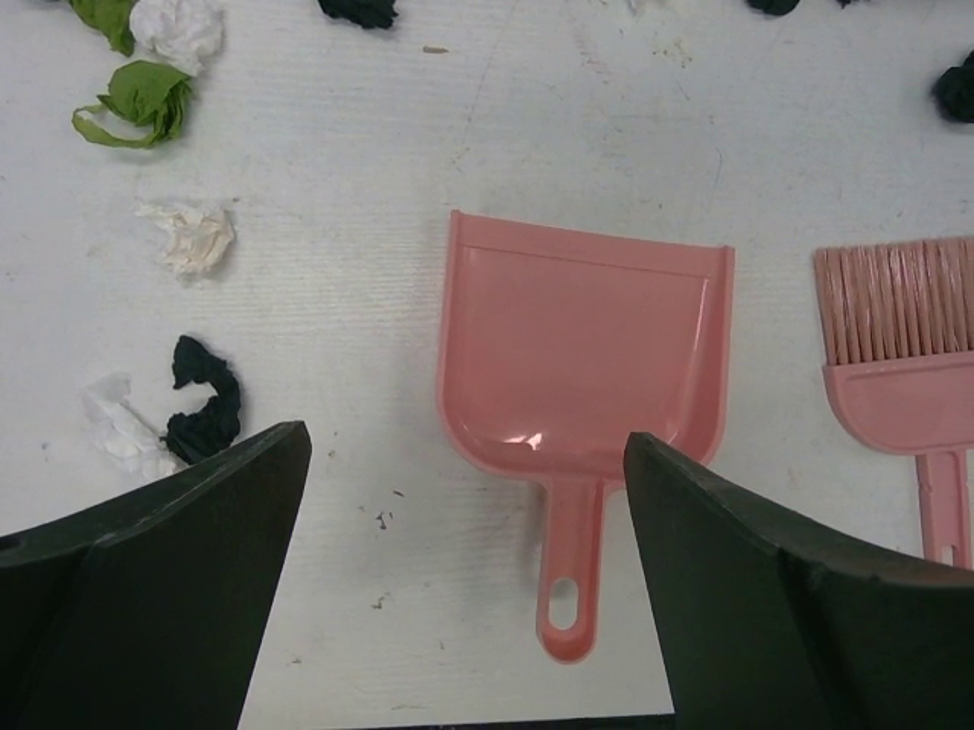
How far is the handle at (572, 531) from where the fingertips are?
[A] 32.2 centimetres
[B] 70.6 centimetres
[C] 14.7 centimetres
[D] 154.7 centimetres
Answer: [C] 14.7 centimetres
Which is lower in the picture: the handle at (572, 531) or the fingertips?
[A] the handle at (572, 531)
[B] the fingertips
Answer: [A] the handle at (572, 531)
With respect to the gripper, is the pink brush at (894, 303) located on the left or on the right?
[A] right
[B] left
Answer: [A] right
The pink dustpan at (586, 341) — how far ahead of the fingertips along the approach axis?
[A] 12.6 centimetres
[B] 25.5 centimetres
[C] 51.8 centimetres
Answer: [A] 12.6 centimetres
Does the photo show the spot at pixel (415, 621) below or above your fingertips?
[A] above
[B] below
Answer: [B] below
